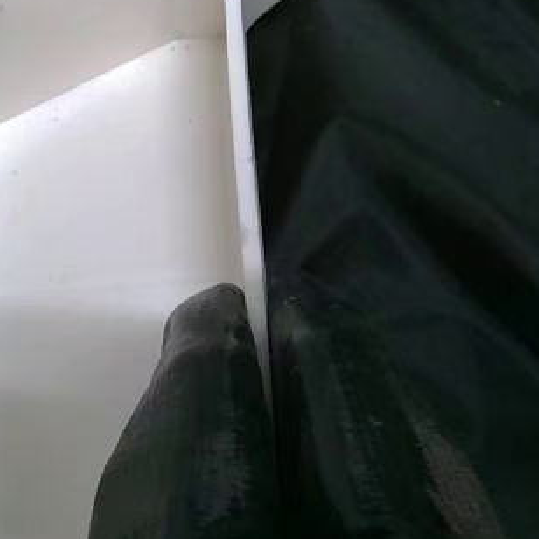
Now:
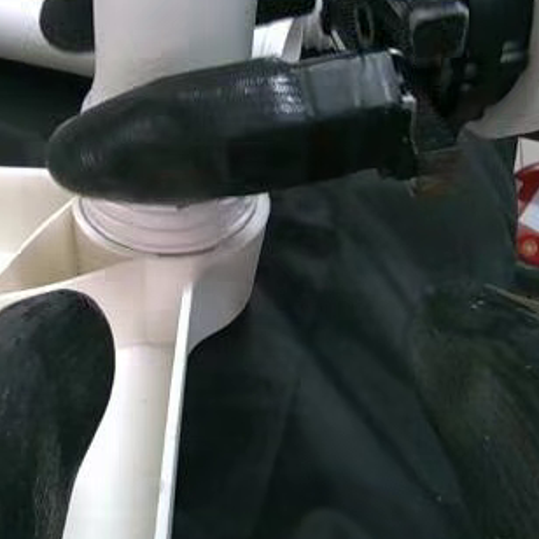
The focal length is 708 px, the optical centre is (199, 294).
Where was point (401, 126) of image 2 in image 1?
out of view
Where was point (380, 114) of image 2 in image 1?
out of view
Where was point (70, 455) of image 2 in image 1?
on the gripper
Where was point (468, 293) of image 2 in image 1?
on the gripper
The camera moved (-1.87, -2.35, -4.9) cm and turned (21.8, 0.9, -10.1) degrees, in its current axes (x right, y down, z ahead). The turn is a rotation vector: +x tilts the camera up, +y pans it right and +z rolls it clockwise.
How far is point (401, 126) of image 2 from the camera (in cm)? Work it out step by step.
In image 1: out of view, so can't triangulate
Estimated depth ≈ 13.4 cm
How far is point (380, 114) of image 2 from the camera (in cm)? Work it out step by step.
In image 1: out of view, so can't triangulate
Estimated depth ≈ 13.1 cm
